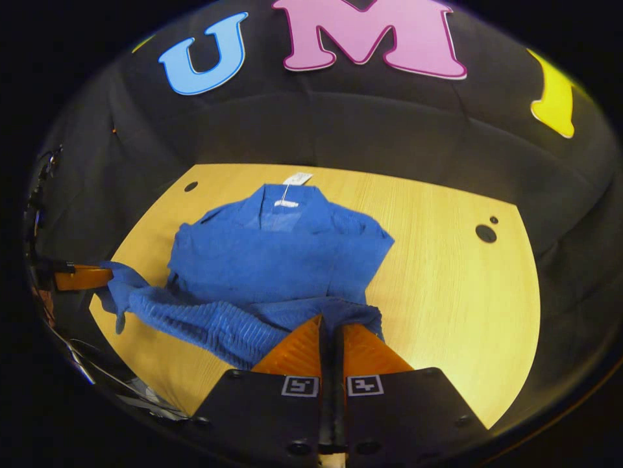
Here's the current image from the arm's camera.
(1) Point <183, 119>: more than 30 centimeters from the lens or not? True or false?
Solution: true
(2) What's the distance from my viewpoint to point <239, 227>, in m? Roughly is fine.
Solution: 0.43 meters
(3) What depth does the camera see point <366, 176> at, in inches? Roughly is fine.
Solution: 20 inches
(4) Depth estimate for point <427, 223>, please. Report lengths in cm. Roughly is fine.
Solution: 39 centimeters
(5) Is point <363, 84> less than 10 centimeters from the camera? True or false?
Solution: false
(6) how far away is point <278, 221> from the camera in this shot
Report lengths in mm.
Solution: 442 millimeters
